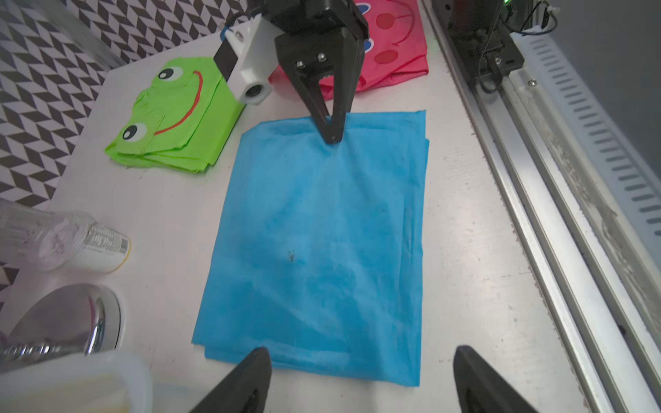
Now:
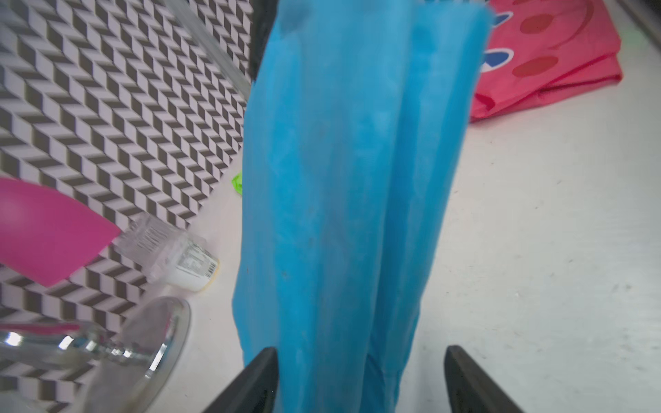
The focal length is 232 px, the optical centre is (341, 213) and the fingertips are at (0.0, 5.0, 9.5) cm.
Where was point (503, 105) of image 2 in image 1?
[371, 83]
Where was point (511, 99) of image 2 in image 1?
[375, 79]
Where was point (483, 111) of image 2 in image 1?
[360, 86]
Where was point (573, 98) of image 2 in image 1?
[407, 82]
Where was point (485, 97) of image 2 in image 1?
[360, 76]
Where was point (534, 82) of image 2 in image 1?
[387, 68]
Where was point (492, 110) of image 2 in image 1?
[365, 86]
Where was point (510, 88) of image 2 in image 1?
[374, 71]
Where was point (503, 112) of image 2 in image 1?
[371, 87]
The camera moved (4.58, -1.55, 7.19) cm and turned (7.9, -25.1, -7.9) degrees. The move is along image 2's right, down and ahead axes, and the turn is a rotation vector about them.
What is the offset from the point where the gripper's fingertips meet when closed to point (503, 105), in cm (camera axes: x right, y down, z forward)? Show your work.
Same point in image 1: (371, 83)
Lens distortion: small, but non-square pixels can throw off triangulation
Estimated depth ≈ 21.5 cm
Right of the camera ≈ 15.1 cm
Down from the camera ≈ -9.5 cm
Offset = (right, down, depth) - fingertips = (15.1, -9.5, 21.5) - (0.0, 5.0, 9.5) = (15.1, -14.5, 12.0) cm
Between the fingers? no
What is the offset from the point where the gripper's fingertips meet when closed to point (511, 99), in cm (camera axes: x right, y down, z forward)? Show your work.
Same point in image 1: (375, 79)
Lens distortion: small, but non-square pixels can throw off triangulation
Estimated depth ≈ 21.2 cm
Right of the camera ≈ 15.6 cm
Down from the camera ≈ -9.9 cm
Offset = (right, down, depth) - fingertips = (15.6, -9.9, 21.2) - (0.0, 5.0, 9.5) = (15.6, -14.9, 11.7) cm
Between the fingers? no
